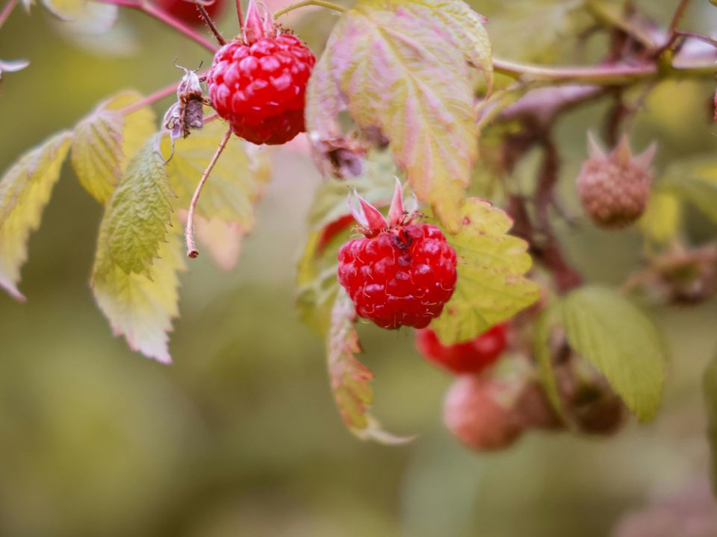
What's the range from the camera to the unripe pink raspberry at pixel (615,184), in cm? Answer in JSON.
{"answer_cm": 22.1}
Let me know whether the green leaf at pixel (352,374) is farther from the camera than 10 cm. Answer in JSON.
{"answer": true}
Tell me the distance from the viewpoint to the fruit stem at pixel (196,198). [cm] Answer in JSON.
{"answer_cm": 17.6}
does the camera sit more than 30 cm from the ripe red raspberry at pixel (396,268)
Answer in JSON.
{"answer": false}
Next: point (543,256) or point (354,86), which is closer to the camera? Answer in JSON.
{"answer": "point (354,86)"}
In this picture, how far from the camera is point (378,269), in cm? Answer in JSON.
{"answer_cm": 18.0}
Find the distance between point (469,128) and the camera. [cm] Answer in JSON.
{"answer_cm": 16.8}
